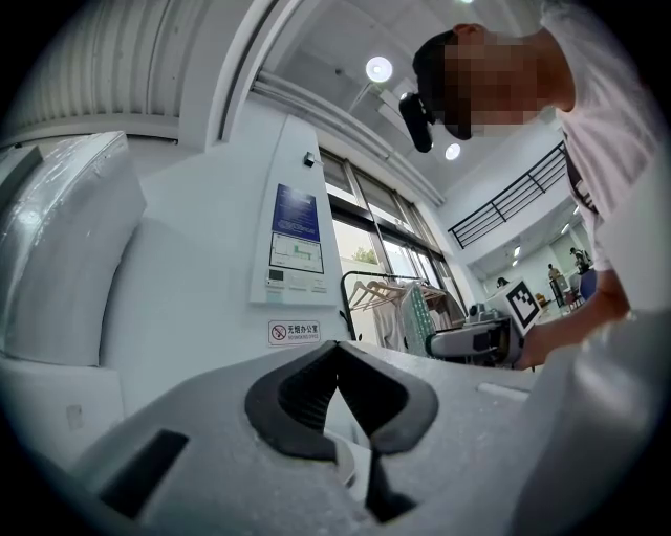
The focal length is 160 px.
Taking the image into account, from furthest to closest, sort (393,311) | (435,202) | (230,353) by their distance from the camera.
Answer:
(435,202), (393,311), (230,353)

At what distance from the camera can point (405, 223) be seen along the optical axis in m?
3.316

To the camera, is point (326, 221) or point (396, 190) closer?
point (326, 221)

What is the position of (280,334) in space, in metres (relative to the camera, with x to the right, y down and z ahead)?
(-0.240, 0.306, 0.637)

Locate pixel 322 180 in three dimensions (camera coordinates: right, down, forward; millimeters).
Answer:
(-128, -820, 1430)

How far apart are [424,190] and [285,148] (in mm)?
4729

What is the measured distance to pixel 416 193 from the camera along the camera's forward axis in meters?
4.439

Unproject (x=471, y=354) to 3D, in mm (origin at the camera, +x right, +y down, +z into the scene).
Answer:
(149, 99, 128)

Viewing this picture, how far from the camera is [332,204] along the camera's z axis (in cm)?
181.4

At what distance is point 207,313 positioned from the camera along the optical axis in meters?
0.508

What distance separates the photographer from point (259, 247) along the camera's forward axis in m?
0.736

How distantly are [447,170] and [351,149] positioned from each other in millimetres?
3452

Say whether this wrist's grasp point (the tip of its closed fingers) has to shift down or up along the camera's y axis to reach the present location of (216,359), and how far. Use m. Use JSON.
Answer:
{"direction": "down", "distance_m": 0.299}

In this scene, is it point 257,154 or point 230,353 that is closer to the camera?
point 230,353

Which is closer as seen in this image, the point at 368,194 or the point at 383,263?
the point at 383,263

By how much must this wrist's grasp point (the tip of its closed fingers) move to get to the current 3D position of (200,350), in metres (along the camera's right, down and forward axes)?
(-0.501, 0.261, 0.323)

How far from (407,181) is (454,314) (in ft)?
14.219

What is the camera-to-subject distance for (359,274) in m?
1.035

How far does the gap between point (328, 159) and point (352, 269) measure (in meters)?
2.680

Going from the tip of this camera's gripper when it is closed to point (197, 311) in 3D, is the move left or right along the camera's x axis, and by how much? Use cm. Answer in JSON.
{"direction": "left", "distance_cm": 54.4}

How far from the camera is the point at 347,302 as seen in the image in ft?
2.840

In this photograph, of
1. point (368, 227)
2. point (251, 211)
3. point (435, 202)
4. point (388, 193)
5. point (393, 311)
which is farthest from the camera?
point (435, 202)

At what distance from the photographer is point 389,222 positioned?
8.116 ft

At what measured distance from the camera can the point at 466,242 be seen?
411.7cm

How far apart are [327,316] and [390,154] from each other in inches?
168.27

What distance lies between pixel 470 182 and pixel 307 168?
5685 mm

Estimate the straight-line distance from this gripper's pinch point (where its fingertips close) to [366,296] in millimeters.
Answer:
1055
